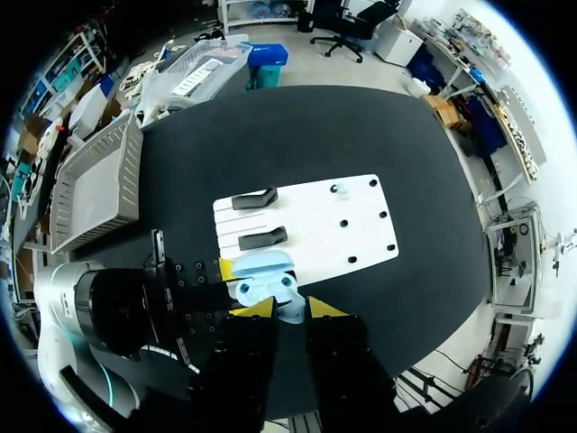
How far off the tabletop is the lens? 29.9 centimeters.
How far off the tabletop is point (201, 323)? 14.3 centimeters.
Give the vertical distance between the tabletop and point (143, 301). 15.4 centimeters.
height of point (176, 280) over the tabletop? 14.2 centimeters.
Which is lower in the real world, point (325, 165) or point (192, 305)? Point (325, 165).
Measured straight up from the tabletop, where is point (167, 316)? 14.9 centimeters.
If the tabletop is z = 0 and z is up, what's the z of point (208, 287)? 13.6 centimeters.
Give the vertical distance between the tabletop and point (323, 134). 0.0 centimeters.
